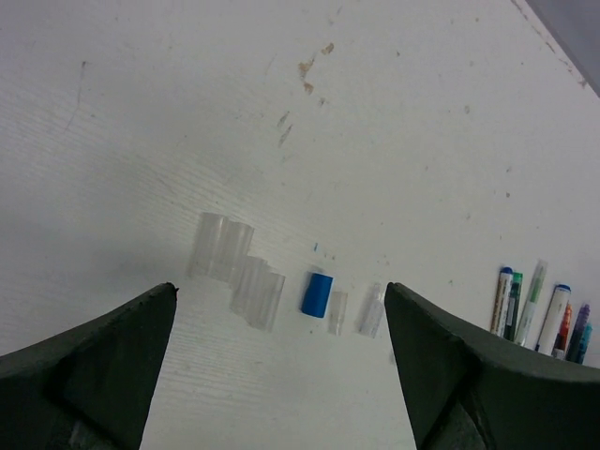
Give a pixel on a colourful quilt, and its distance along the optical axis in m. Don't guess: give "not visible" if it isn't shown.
not visible
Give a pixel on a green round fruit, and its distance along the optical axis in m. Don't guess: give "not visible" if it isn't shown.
not visible
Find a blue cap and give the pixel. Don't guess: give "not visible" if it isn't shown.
column 316, row 294
